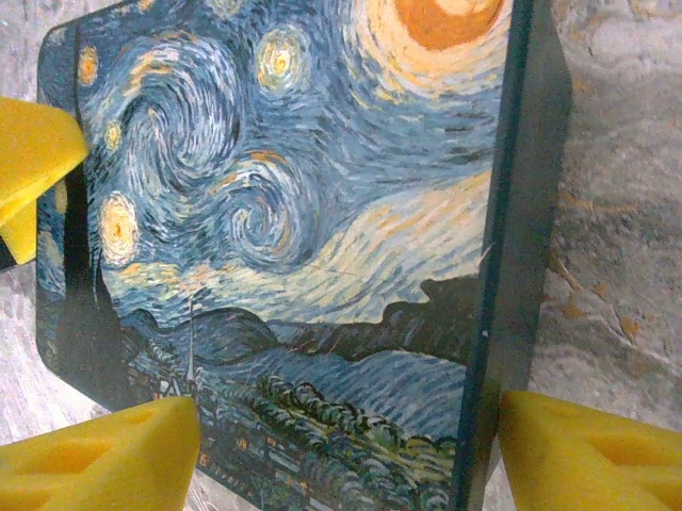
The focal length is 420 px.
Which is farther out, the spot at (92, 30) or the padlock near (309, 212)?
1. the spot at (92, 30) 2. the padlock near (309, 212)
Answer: 1
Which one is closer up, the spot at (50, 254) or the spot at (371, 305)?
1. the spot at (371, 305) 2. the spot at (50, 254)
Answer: 1
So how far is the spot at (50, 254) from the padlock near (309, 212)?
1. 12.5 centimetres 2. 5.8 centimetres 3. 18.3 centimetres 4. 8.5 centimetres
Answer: 1
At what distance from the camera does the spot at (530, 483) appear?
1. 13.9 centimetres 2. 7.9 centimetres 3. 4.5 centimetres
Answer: 2
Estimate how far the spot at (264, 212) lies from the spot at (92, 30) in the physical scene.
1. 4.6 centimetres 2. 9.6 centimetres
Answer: 2
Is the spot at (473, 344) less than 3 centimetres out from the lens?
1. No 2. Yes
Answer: 1
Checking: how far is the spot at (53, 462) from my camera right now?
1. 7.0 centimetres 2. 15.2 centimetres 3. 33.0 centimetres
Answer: 1
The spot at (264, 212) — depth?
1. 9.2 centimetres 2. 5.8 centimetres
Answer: 1
